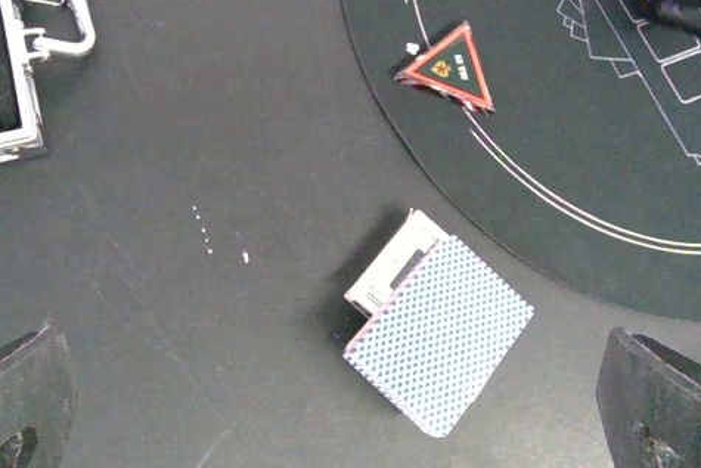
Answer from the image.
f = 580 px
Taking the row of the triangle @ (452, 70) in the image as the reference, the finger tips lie below it.
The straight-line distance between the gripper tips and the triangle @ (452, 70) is 31.2 centimeters.
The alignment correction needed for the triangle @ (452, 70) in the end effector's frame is 7.4 centimeters right and 3.8 centimeters down.
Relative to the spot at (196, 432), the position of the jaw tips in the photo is higher.
